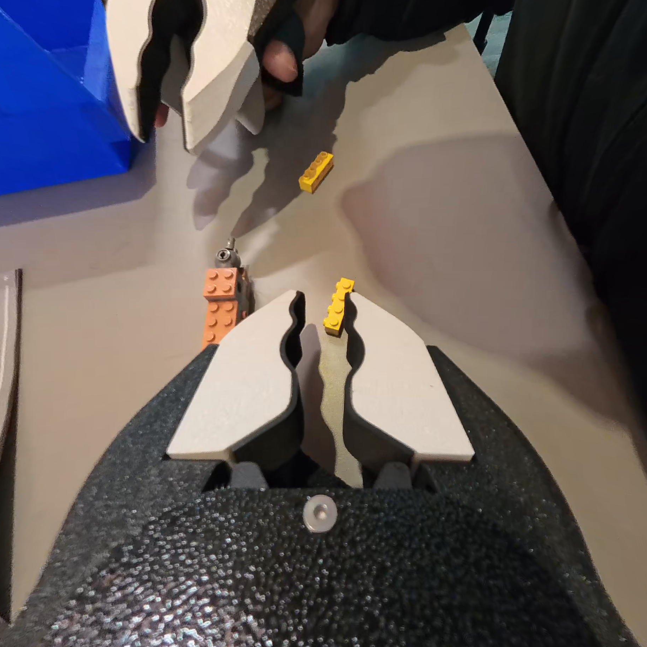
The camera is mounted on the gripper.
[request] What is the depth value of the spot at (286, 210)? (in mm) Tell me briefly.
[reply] Measured from the camera, the spot at (286, 210) is 200 millimetres away.
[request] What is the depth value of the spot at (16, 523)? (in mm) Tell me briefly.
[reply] Measured from the camera, the spot at (16, 523) is 137 millimetres away.
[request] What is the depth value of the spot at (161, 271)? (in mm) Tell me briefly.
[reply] Measured from the camera, the spot at (161, 271) is 186 millimetres away.
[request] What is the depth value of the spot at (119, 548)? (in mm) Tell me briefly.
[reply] Measured from the camera, the spot at (119, 548) is 45 millimetres away.
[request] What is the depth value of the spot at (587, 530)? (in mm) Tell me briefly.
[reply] Measured from the camera, the spot at (587, 530) is 128 millimetres away.
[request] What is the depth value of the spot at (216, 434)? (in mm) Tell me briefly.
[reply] Measured from the camera, the spot at (216, 434) is 66 millimetres away.
